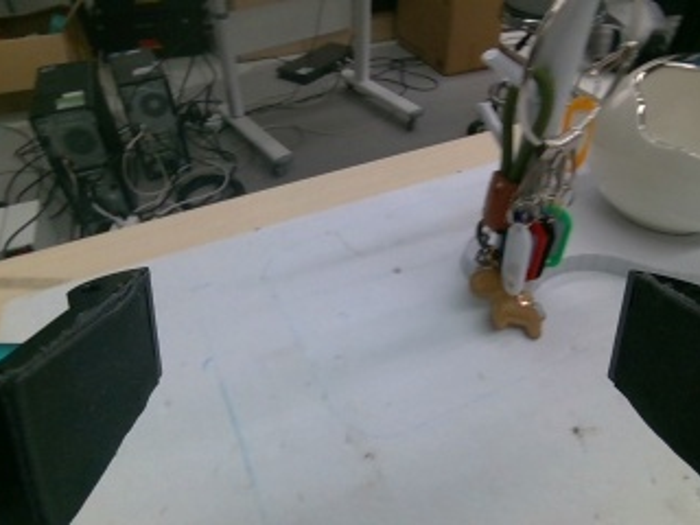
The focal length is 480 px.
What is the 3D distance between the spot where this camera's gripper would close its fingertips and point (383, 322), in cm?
20.4

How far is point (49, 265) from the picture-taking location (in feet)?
1.236

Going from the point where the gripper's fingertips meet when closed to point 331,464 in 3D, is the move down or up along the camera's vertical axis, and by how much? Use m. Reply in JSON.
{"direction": "down", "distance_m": 0.098}

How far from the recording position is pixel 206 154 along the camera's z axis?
1662 mm

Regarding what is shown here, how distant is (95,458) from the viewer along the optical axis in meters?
0.067

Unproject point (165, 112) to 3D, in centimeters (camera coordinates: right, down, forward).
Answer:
(-59.5, -48.2, 149.7)

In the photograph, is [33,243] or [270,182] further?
[270,182]

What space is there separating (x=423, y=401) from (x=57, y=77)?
63.26 inches

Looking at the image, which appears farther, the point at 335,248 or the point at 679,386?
the point at 335,248

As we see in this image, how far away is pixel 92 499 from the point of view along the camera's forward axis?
9.10 inches

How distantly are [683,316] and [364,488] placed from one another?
7.66 inches

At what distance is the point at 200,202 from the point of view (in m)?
1.442

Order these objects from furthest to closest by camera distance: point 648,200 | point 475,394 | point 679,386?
point 648,200
point 475,394
point 679,386

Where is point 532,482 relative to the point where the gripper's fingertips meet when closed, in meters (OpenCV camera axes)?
(0.084, 0.104, 0.126)

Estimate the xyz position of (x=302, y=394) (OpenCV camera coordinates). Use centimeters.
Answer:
(-2.7, 7.7, 27.4)

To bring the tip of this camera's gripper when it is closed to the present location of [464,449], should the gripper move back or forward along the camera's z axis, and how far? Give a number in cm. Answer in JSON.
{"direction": "forward", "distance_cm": 13.8}

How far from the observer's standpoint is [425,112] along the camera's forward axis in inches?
75.29

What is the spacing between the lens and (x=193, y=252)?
1.200 ft

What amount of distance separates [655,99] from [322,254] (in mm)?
273

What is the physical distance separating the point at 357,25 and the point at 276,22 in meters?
0.326

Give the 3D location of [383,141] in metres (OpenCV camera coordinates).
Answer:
(0.123, -0.445, 1.739)

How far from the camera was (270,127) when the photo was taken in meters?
1.818

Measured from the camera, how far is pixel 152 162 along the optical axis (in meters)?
1.526

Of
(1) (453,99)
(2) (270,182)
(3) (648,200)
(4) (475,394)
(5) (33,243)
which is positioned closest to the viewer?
(4) (475,394)

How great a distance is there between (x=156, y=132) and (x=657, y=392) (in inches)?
64.60

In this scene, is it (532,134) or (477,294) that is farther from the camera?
(477,294)

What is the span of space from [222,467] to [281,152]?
4.592 feet
